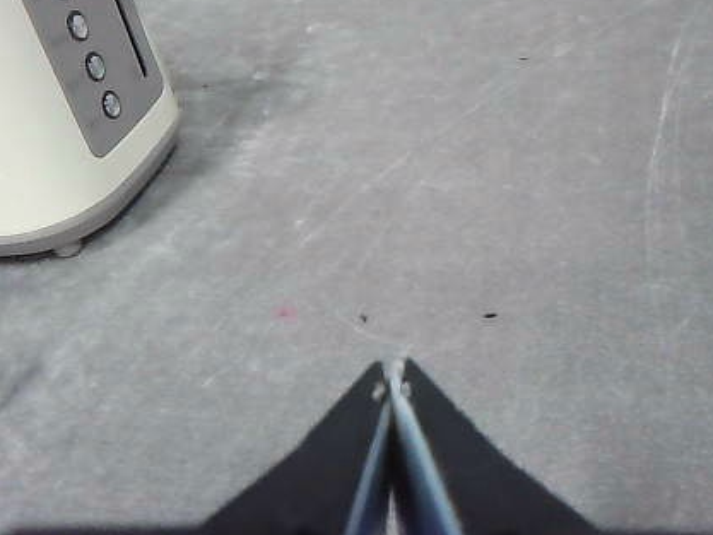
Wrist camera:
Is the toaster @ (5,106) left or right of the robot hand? Left
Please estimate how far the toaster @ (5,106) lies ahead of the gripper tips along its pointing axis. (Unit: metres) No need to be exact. 0.23 m
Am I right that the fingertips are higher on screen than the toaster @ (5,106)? No
